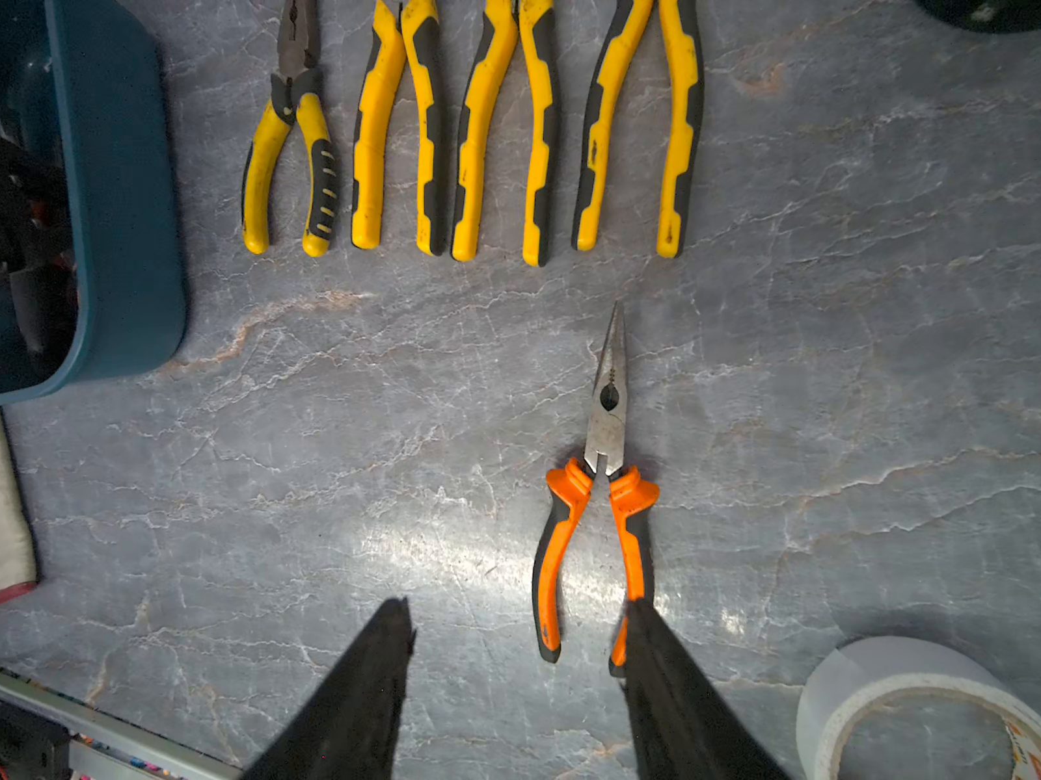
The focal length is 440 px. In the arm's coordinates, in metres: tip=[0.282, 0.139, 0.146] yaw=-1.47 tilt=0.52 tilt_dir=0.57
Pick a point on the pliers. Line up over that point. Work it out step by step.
Pliers: at (570, 483)
Where the gripper would land: (574, 493)
Offset right in the image: about -0.003 m
Offset up in the image: about 0.003 m
Image right, in the arm's axes = (cos(yaw), sin(yaw)) = (cos(-1.47), sin(-1.47)) = (0.101, -0.995)
Image up, in the arm's axes = (-sin(yaw), cos(yaw)) = (0.995, 0.101)
Move = offset right * image right + offset up * image up = -0.003 * (0.101, -0.995) + 0.003 * (0.995, 0.101) = (0.003, 0.003) m
Target = tip + move = (0.282, 0.139) + (0.003, 0.003) = (0.285, 0.142) m
Length of the move = sqrt(0.003^2 + 0.003^2) = 0.004 m
Lined up before moving (within 0.02 m)? 0.004 < 0.02, so yes
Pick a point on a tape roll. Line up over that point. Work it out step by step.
Tape roll: at (878, 670)
Where the gripper would land: (574, 493)
Offset right in the image: about 0.123 m
Offset up in the image: about -0.061 m
Image right, in the arm's axes = (cos(yaw), sin(yaw)) = (cos(-1.47), sin(-1.47)) = (0.101, -0.995)
Image up, in the arm's axes = (-sin(yaw), cos(yaw)) = (0.995, 0.101)
Move = offset right * image right + offset up * image up = 0.123 * (0.101, -0.995) + (-0.061) * (0.995, 0.101) = (-0.048, -0.129) m
Target = tip + move = (0.282, 0.139) + (-0.048, -0.129) = (0.234, 0.010) m
Length of the move = sqrt((-0.048)^2 + (-0.129)^2) = 0.138 m
Lined up before moving (within 0.02 m)? 0.138 >= 0.02, so no
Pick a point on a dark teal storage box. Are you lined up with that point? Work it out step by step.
Dark teal storage box: at (101, 55)
Where the gripper would land: (574, 493)
Offset right in the image: about -0.258 m
Offset up in the image: about 0.215 m
Image right, in the arm's axes = (cos(yaw), sin(yaw)) = (cos(-1.47), sin(-1.47)) = (0.101, -0.995)
Image up, in the arm's axes = (-sin(yaw), cos(yaw)) = (0.995, 0.101)
Move = offset right * image right + offset up * image up = -0.258 * (0.101, -0.995) + 0.215 * (0.995, 0.101) = (0.188, 0.278) m
Target = tip + move = (0.282, 0.139) + (0.188, 0.278) = (0.470, 0.417) m
Length of the move = sqrt(0.188^2 + 0.278^2) = 0.336 m
Lined up (within 0.02 m)? 0.336 >= 0.02, so no
